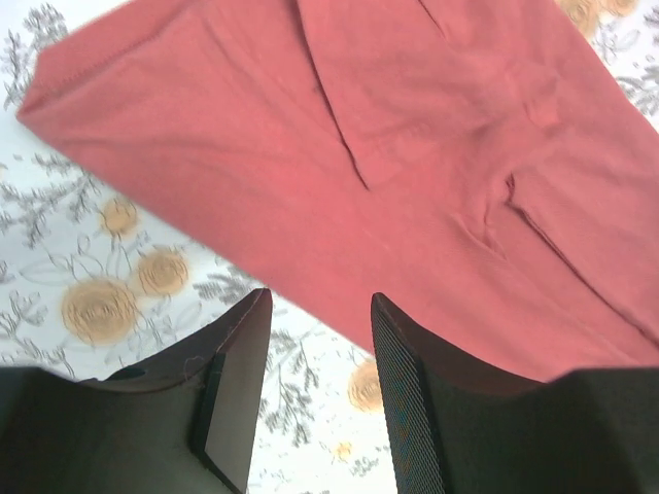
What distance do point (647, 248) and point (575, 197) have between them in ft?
0.293

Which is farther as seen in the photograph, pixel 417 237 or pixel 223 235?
pixel 417 237

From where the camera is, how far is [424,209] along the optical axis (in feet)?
0.875

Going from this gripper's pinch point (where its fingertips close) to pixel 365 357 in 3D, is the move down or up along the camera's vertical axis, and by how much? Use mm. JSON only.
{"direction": "down", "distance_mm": 55}

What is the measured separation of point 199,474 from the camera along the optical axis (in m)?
0.072

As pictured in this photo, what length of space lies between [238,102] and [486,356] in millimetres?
245

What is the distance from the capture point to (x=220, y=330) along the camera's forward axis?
0.336ft

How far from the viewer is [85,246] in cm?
22.1

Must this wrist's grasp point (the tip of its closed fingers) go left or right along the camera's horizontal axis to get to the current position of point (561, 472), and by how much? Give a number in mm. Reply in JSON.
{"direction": "right", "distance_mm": 23}

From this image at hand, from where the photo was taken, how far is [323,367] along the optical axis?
0.884 feet

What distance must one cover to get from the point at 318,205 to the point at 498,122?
5.34 inches

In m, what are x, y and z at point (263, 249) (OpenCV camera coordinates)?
(-0.035, -0.001, 0.246)

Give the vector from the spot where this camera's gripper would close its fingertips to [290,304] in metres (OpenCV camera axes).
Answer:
(-0.018, 0.016, 0.107)

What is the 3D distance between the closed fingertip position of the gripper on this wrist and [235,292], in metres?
0.110

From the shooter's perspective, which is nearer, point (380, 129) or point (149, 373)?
point (149, 373)

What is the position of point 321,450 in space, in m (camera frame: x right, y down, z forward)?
(0.000, 0.139, 0.280)

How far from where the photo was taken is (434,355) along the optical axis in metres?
0.086

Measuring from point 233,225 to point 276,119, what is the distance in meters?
0.067

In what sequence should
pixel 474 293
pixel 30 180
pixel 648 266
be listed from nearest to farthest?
1. pixel 30 180
2. pixel 474 293
3. pixel 648 266

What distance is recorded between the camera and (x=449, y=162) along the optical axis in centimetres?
26.6

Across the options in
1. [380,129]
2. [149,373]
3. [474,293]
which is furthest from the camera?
[474,293]

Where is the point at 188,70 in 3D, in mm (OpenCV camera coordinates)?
(-72, -98, 219)

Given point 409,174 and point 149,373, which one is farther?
point 409,174

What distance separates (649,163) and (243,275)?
316 mm

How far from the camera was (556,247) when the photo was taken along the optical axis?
0.974 ft

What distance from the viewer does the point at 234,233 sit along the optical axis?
240 millimetres

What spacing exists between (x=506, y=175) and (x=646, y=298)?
0.578 feet
